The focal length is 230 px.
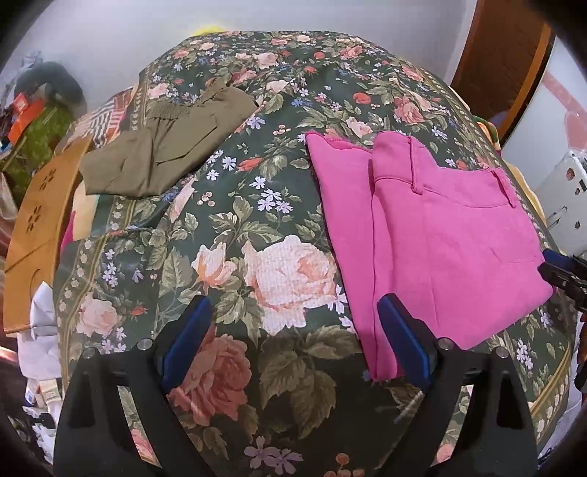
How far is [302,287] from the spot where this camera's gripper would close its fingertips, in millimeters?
14

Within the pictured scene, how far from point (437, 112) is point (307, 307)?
0.372 meters

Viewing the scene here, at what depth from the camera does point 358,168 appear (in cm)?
17.2

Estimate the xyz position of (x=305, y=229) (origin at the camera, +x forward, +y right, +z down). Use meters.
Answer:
(0.148, 0.007, -0.005)

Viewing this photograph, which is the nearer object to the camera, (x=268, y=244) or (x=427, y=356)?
(x=427, y=356)

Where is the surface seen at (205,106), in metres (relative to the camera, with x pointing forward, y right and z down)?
(0.318, -0.152, -0.223)

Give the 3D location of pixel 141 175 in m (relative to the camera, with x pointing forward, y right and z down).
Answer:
(0.273, -0.230, -0.092)

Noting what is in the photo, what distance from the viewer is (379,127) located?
0.243m

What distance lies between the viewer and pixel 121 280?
19.6 cm

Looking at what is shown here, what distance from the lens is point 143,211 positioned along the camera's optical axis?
0.255m

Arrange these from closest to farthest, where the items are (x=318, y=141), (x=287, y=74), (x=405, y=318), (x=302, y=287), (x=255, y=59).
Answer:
(x=405, y=318)
(x=302, y=287)
(x=318, y=141)
(x=287, y=74)
(x=255, y=59)

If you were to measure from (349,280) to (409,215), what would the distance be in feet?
0.198

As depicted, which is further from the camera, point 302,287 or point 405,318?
point 302,287

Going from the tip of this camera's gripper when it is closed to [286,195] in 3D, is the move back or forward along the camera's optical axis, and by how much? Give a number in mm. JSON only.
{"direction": "forward", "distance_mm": 37}

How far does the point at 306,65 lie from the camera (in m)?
0.265

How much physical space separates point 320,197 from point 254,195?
0.050m

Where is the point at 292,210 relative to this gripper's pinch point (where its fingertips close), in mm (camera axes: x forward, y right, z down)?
(27, -1, -53)

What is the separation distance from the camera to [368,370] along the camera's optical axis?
0.090 meters

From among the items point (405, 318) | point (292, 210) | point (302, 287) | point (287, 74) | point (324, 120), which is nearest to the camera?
point (405, 318)

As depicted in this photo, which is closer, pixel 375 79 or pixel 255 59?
pixel 375 79

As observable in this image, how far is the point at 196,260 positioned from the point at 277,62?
0.484 metres

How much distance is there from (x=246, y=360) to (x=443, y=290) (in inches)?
4.68

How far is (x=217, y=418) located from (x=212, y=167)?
198mm

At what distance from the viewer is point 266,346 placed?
10.4 centimetres

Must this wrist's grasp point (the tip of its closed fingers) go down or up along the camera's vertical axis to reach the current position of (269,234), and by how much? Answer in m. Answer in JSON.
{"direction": "up", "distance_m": 0.036}

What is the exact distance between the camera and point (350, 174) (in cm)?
16.6

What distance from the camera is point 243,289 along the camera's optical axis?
125mm
